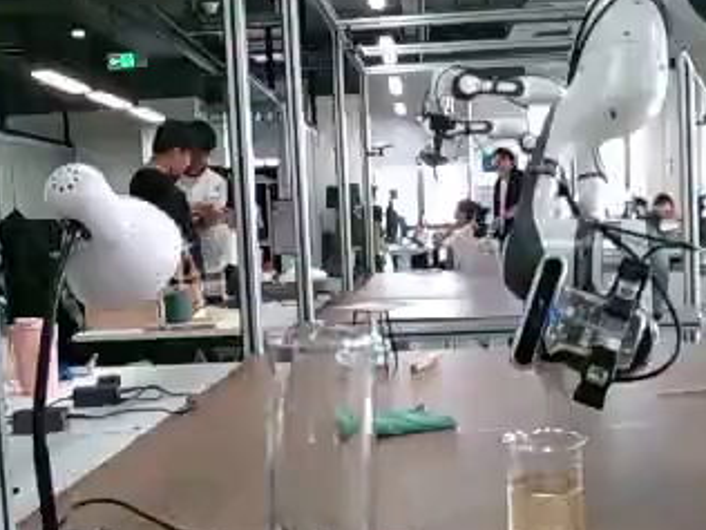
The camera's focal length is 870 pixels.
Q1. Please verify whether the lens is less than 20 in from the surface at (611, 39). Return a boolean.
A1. false

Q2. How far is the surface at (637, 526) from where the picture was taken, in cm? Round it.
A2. ~80 cm

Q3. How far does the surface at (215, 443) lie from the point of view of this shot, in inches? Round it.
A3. ~48 in

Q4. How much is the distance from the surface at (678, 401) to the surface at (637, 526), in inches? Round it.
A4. ~22 in

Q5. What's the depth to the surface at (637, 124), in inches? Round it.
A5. ~43 in

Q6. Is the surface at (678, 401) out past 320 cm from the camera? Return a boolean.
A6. false

